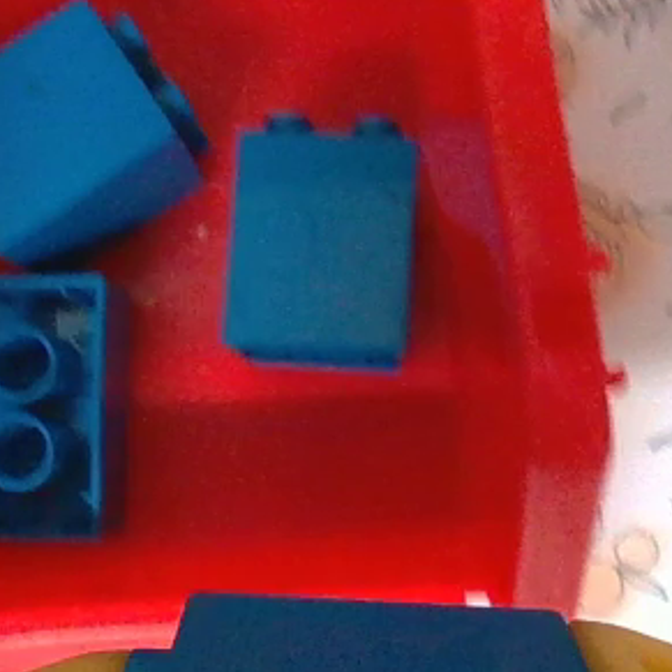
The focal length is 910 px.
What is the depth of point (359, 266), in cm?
15.4
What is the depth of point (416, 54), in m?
0.188
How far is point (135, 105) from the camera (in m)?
0.159
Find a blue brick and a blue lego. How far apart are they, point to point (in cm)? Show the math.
Blue brick: at (28, 345), depth ≈ 17.0 cm
Blue lego: at (63, 137), depth ≈ 15.8 cm
Gap across the image ≈ 3.8 cm
Depth gap = 17.0 - 15.8 = 1.2 cm
Total distance = √(gap across the image² + depth gap²) = √(3.8² + 1.2²) = 4.0 cm
